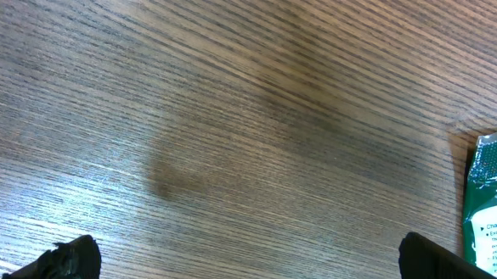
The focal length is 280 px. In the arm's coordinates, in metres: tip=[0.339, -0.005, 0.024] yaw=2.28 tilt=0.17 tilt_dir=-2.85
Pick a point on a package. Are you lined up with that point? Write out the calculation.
Package: pixel (496, 191)
Spot straight below the gripper: (249, 201)
Gap right in the image ≈ 0.123 m
Gap up in the image ≈ 0.004 m
Image right, in the arm's axes = (cos(yaw), sin(yaw)) = (cos(2.28), sin(2.28)) = (-0.651, 0.759)
Image up, in the arm's axes = (-sin(yaw), cos(yaw)) = (-0.759, -0.651)
Move = gap right · image right + gap up · image up = 0.123 · (-0.651, 0.759) + 0.004 · (-0.759, -0.651) = (-0.083, 0.091) m
Target = tip + move = (0.339, -0.005) + (-0.083, 0.091) = (0.256, 0.086) m
Distance to move = √((-0.083)² + 0.091²) = 0.123 m
Lined up (within 0.02 m)? 0.123 ≥ 0.02, so no
